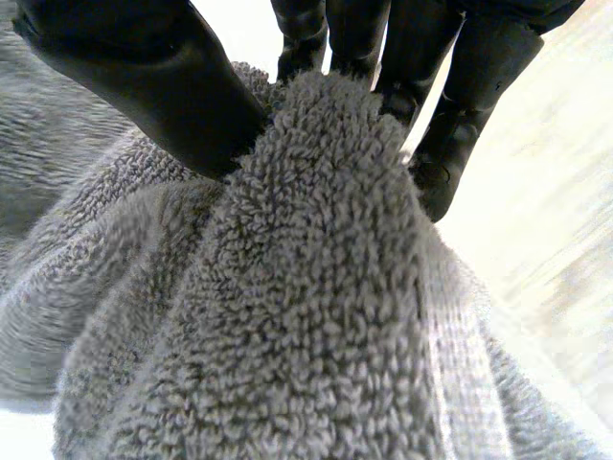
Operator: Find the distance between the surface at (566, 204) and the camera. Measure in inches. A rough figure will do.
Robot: 21 inches
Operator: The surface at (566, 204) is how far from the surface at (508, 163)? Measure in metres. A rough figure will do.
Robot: 0.11 metres
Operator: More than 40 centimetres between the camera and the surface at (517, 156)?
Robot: yes
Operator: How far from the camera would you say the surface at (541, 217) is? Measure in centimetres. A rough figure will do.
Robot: 56 centimetres
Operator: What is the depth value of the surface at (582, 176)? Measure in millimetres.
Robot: 526 millimetres
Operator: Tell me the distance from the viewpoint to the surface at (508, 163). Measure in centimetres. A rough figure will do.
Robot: 61 centimetres
